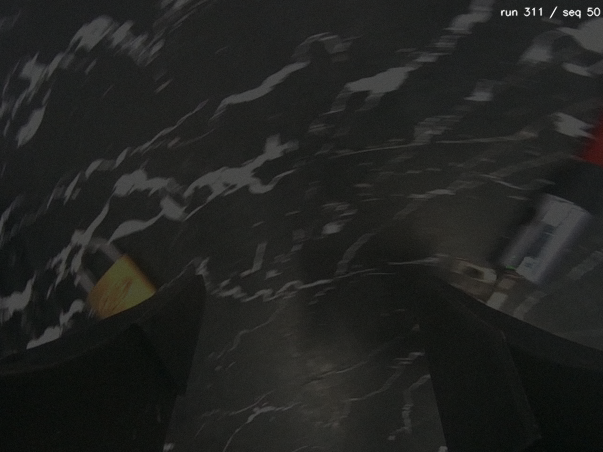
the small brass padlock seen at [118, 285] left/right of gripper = left
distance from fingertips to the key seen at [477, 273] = 4.0 inches
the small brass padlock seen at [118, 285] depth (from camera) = 9.3 inches
